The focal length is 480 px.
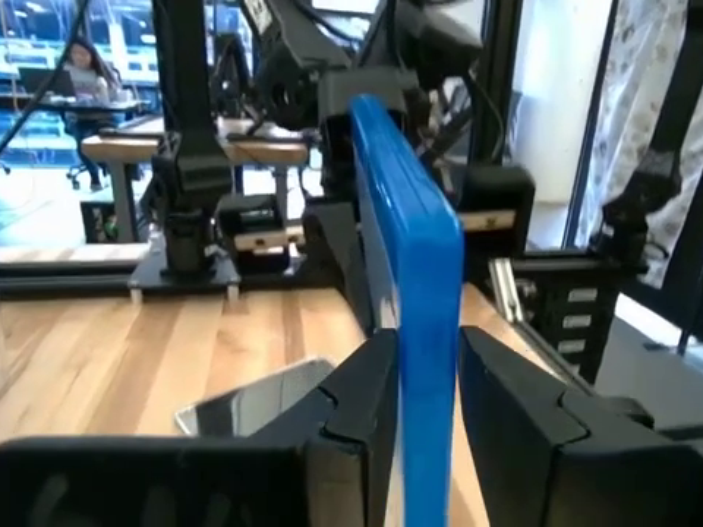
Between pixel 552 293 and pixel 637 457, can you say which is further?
pixel 552 293

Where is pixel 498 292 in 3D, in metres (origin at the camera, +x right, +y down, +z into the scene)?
(0.192, 0.037, 0.605)

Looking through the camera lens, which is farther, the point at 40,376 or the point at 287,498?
the point at 40,376

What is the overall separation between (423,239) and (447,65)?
254 mm

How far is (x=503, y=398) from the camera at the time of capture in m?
0.072

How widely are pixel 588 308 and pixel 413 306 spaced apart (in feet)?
2.416

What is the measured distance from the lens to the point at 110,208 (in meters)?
2.501

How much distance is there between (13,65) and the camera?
355.1 centimetres

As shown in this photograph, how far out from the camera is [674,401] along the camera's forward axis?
2.089 meters

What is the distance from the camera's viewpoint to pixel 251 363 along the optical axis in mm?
466

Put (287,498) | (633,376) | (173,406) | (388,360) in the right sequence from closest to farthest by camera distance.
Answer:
(287,498) → (388,360) → (173,406) → (633,376)

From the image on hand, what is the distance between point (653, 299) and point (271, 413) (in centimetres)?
306.6

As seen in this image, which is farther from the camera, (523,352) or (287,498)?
(523,352)

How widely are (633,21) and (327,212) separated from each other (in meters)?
2.906

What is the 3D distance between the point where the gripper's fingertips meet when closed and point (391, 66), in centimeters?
25.5

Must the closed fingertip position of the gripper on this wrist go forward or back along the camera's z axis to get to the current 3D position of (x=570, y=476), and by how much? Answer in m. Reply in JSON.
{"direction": "back", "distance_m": 0.056}

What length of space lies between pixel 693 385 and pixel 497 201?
8.595ft

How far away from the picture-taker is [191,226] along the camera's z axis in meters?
0.564

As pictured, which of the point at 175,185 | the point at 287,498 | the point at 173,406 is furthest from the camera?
the point at 175,185

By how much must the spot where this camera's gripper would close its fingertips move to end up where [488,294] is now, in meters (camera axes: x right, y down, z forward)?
(0.173, 0.024, 0.542)

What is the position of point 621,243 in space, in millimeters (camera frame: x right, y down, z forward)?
(429, -32, 717)

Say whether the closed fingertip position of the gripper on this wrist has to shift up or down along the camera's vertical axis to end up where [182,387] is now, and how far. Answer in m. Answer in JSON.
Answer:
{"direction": "down", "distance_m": 0.089}

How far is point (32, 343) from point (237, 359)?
0.679 ft

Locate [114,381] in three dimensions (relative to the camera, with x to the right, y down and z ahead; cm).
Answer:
(-20.8, 10.5, 43.4)

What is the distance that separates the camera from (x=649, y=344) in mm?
2618

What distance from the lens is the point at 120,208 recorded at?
6.339 feet

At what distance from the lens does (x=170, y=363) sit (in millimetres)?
463
